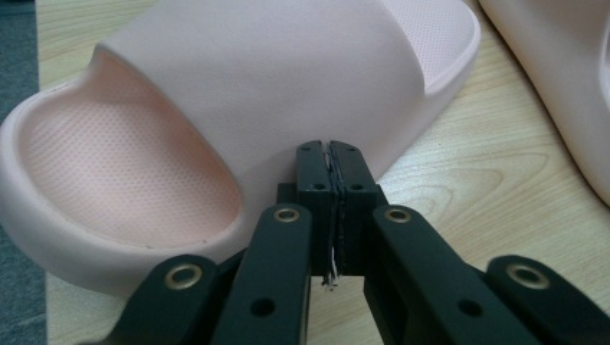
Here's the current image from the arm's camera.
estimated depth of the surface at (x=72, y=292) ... 120mm
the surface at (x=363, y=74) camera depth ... 123mm
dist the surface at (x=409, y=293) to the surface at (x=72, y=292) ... 128mm
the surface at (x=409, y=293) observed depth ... 59mm
